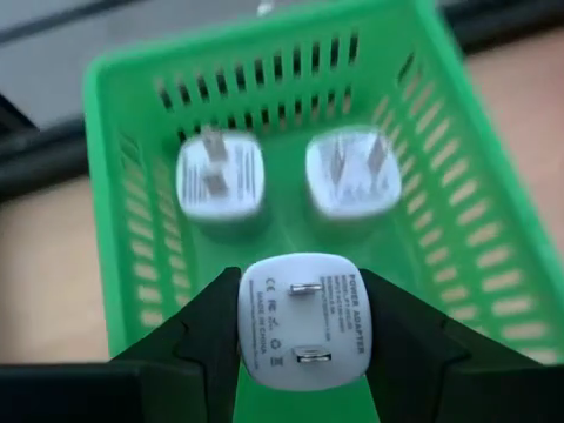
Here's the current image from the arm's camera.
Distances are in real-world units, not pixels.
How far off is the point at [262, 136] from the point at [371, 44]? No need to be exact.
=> 0.06 meters
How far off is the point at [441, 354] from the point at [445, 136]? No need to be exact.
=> 0.08 meters
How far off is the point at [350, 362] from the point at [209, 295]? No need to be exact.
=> 0.03 meters
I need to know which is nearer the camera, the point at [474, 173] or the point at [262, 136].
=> the point at [474, 173]
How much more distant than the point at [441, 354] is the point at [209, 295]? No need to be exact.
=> 0.02 meters
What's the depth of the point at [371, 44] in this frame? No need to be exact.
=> 0.13 meters
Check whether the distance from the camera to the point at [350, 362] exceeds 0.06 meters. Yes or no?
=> yes
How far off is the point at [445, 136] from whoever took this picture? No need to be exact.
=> 0.13 meters
